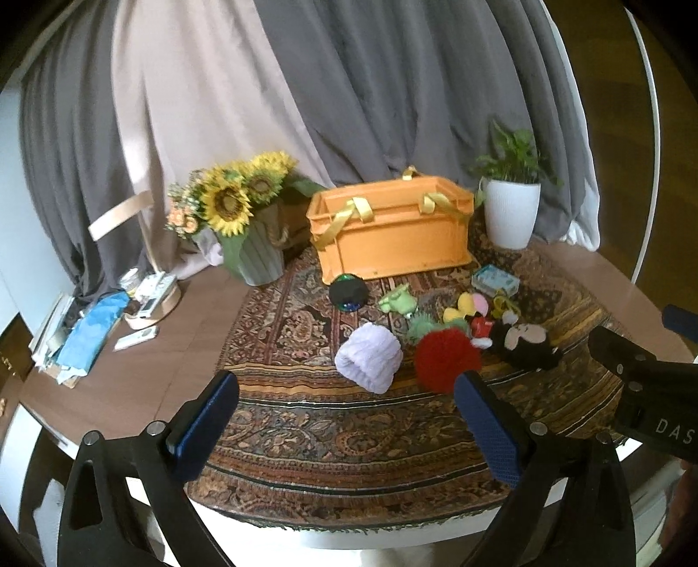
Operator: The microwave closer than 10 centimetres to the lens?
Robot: no microwave in this image
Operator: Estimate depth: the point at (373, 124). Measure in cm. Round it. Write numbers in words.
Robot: fifty-one centimetres
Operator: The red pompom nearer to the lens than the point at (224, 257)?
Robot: yes
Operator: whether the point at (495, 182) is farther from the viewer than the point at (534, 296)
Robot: yes
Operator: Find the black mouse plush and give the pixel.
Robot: (521, 343)
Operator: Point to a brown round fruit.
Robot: not found
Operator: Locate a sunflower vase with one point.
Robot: (258, 249)
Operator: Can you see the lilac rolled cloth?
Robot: yes
